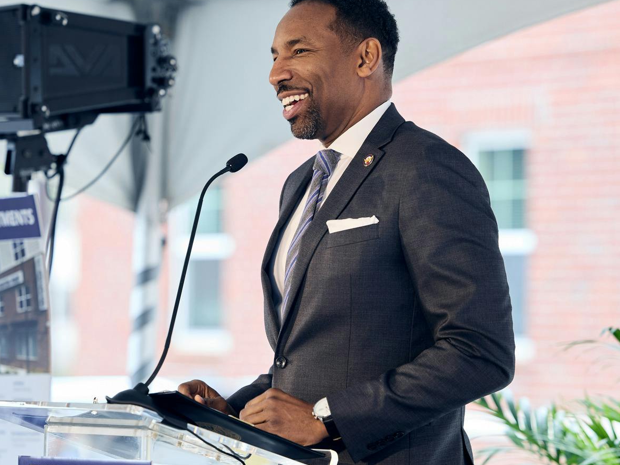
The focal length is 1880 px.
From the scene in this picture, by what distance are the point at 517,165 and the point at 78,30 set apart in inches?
307

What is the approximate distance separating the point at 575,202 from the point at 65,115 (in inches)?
281

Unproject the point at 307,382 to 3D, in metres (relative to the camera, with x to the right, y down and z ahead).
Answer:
(0.00, 0.26, 3.26)

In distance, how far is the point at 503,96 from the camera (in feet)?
41.9

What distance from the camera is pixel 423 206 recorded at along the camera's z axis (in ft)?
10.1

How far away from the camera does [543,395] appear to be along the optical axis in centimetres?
1258

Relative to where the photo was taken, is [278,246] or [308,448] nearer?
[308,448]

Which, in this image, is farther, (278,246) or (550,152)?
(550,152)

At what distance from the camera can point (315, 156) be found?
3.74 metres

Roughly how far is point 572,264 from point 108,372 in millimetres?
6046

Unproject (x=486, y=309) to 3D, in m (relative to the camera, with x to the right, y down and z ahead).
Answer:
(0.27, 0.12, 2.92)

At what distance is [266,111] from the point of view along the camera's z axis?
743cm

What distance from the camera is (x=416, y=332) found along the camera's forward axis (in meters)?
3.17

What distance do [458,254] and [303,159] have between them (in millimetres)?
10758

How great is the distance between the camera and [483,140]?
13193 millimetres

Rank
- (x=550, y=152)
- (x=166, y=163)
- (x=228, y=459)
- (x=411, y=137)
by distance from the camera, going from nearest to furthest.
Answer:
1. (x=228, y=459)
2. (x=411, y=137)
3. (x=166, y=163)
4. (x=550, y=152)

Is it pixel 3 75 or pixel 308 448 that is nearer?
pixel 308 448

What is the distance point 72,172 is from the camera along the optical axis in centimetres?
757

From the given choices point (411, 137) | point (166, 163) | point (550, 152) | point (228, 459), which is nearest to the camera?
point (228, 459)

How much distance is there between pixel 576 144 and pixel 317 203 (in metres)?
8.92

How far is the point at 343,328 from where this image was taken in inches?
126

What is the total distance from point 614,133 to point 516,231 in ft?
4.29

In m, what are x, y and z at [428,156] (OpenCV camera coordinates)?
(0.20, -0.13, 3.20)
